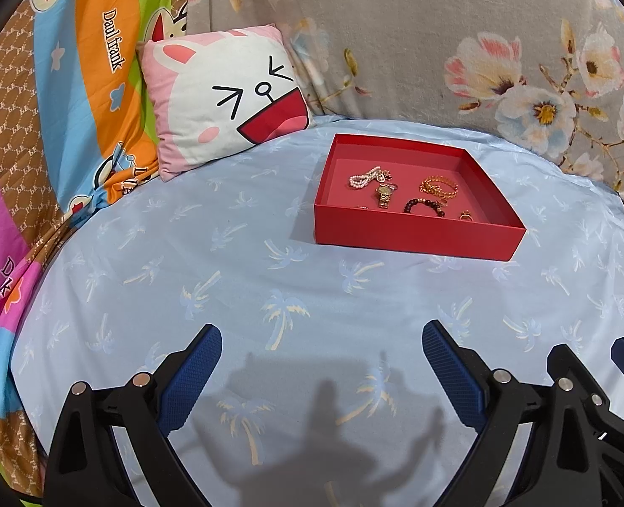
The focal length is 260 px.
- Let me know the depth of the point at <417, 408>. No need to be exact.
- 0.15 m
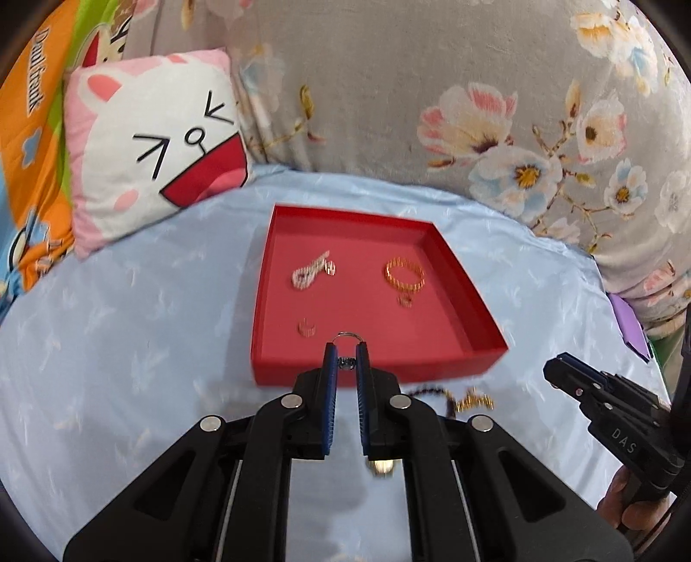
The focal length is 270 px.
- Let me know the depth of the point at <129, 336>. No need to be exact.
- 0.20 m
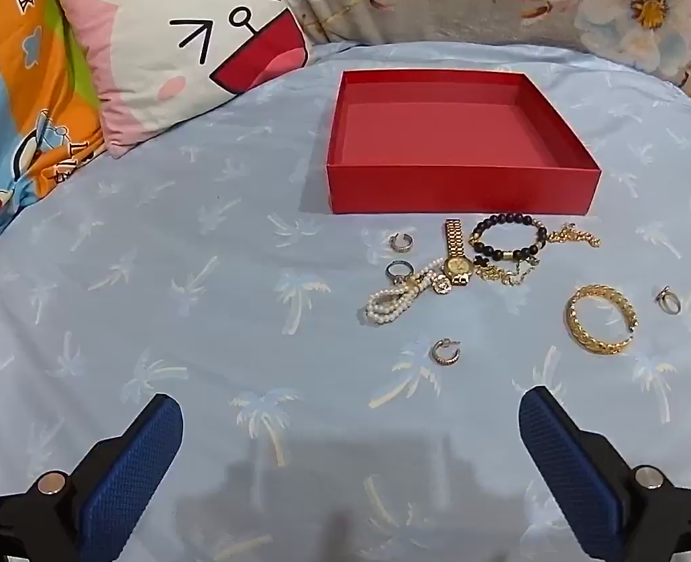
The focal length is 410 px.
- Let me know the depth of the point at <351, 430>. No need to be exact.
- 0.23 m
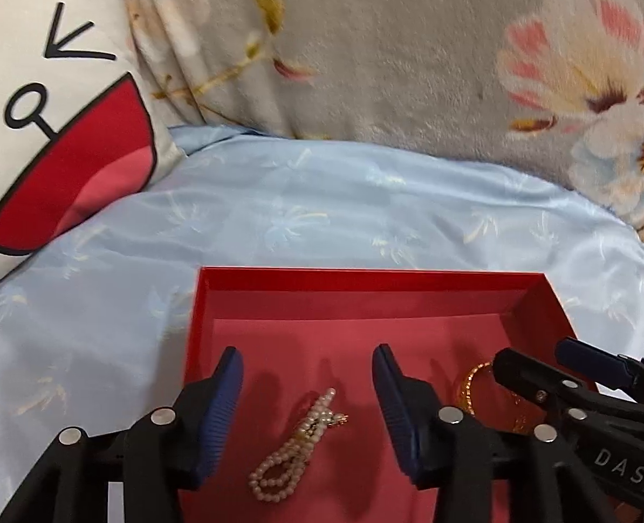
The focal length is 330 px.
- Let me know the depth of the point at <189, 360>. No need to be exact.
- 0.14 m
